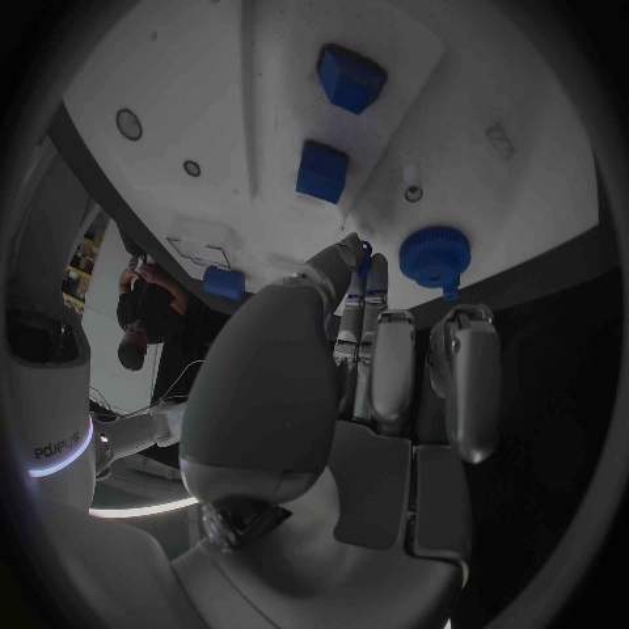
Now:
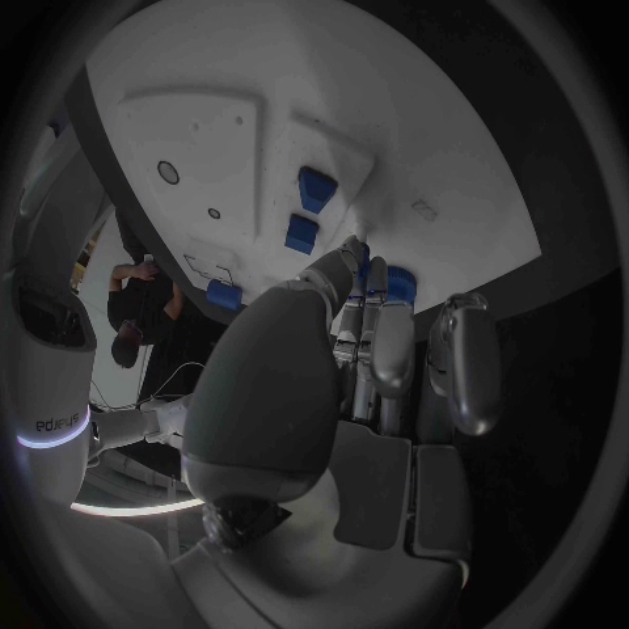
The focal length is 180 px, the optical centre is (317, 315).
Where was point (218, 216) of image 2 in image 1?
[197, 172]
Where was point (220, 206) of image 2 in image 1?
[199, 155]
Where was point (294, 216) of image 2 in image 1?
[309, 145]
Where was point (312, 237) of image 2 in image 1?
[340, 177]
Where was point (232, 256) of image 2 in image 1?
[226, 230]
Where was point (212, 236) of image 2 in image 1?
[198, 207]
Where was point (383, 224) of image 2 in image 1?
[442, 160]
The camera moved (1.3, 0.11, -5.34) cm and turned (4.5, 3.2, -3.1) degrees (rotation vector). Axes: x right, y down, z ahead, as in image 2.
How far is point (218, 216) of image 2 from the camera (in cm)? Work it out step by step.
Same point in image 1: (197, 172)
Lens distortion: too large to triangulate
Depth: about 14.4 cm
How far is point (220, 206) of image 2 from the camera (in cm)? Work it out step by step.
Same point in image 1: (199, 155)
Lens distortion: too large to triangulate
Depth: about 13.2 cm
